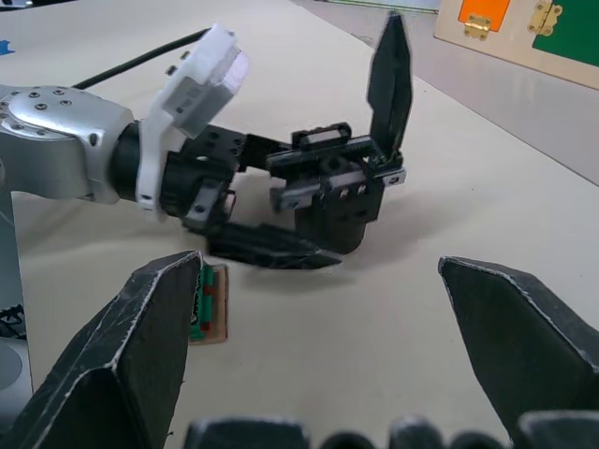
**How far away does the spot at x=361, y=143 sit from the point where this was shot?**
About 20.0 cm.

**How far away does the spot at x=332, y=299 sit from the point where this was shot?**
About 20.8 cm.

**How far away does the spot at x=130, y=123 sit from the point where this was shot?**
About 20.5 cm.

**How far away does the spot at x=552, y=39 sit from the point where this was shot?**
About 37.6 cm.

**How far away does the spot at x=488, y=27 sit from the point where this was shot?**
About 41.5 cm.

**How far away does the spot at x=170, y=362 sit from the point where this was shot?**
About 7.7 cm.

